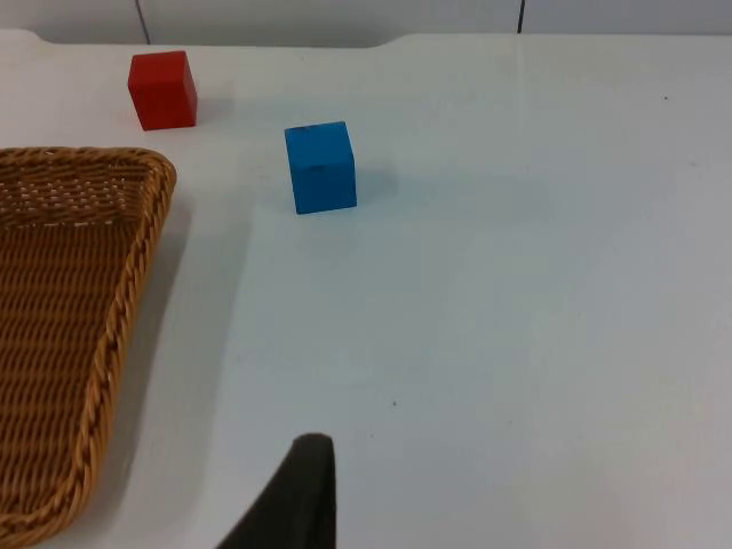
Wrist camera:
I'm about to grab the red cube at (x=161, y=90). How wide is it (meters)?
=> 0.057 meters.
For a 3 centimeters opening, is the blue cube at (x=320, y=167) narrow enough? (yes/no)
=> No.
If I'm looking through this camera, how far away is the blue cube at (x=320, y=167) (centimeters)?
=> 52.6 centimeters.
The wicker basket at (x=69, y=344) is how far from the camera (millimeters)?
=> 472 millimeters.
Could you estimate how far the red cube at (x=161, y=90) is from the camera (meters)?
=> 0.615 meters.
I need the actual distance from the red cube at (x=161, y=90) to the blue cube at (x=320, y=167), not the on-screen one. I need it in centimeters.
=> 18.9 centimeters.
